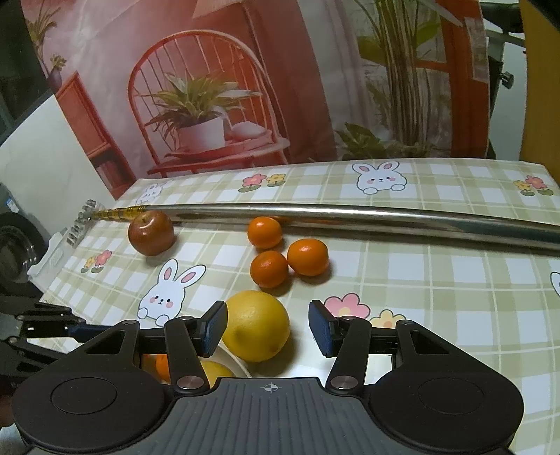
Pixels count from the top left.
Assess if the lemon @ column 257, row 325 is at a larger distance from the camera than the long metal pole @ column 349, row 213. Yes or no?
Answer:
No.
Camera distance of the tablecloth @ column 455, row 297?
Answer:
20.7 cm.
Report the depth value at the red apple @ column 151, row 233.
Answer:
36.8 cm.
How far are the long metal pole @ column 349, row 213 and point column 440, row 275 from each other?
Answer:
12.7 cm.
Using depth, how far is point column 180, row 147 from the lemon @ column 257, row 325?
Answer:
73.3 cm.
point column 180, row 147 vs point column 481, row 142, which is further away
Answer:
Point column 180, row 147.
